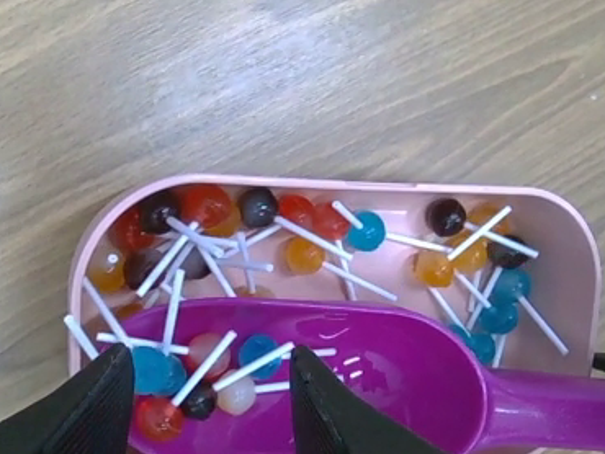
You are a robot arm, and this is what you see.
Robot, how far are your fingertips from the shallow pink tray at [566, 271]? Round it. approximately 16 cm
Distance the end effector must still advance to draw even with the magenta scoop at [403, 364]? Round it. approximately 3 cm
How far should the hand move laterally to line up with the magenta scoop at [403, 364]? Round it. right 6 cm
